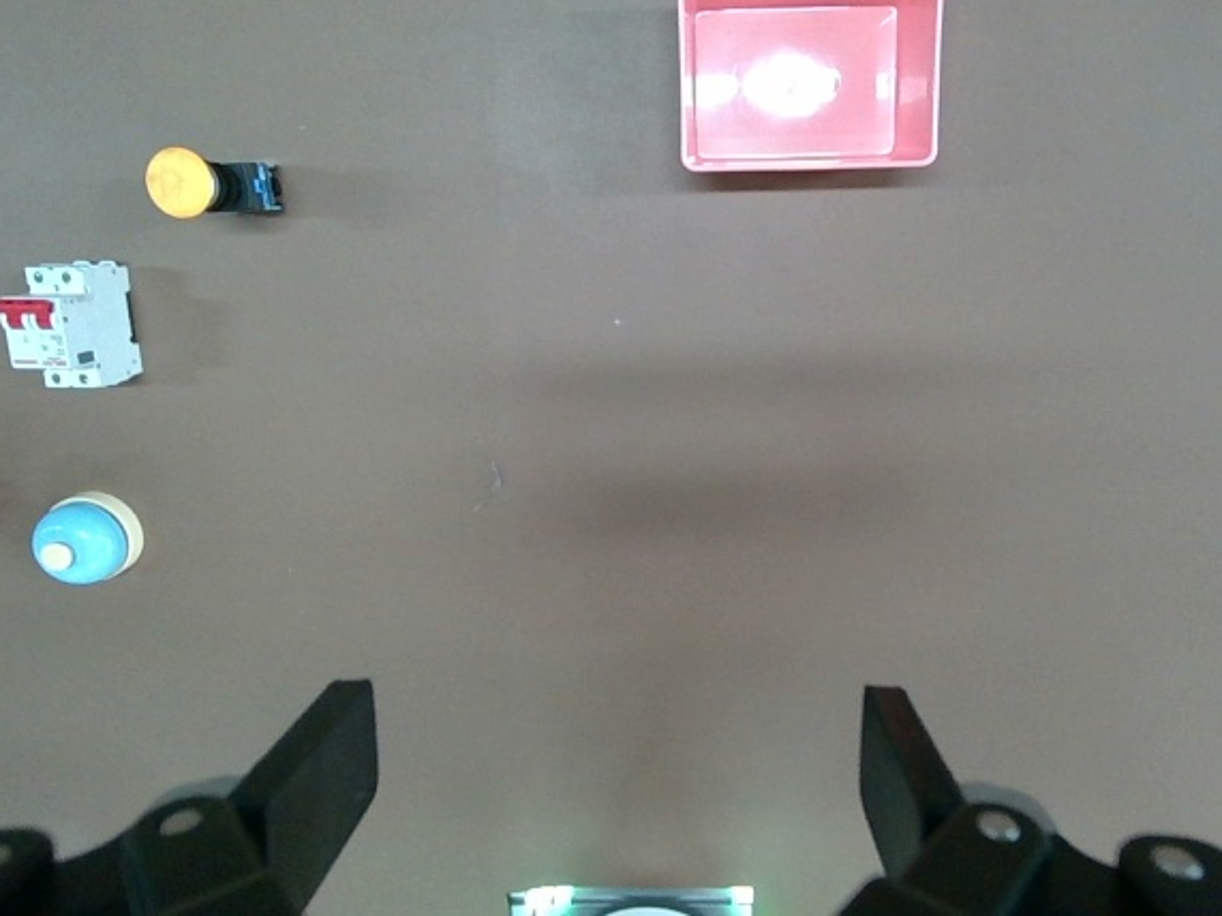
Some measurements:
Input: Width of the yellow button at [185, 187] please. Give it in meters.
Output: To grasp the yellow button at [185, 187], the gripper must open about 0.040 meters.
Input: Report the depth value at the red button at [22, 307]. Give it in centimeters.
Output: From the lens, the red button at [22, 307] is about 49.4 centimeters away.
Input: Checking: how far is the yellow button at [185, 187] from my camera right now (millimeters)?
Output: Looking through the camera, the yellow button at [185, 187] is about 466 millimeters away.
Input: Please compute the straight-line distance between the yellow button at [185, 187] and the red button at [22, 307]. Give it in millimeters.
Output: The distance of the yellow button at [185, 187] from the red button at [22, 307] is about 135 millimeters.
